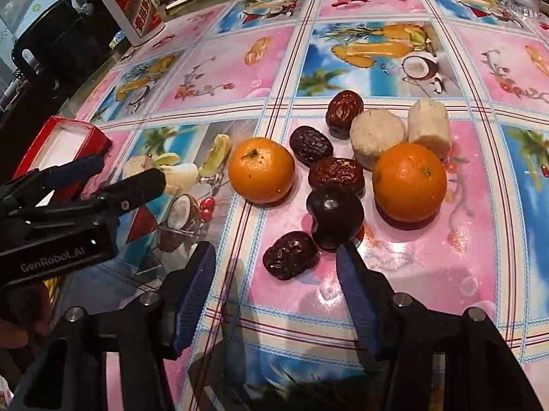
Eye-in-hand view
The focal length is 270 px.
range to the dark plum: 11.4 centimeters
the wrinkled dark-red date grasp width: 2.7 centimeters
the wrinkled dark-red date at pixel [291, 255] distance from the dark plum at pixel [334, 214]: 2.8 centimeters
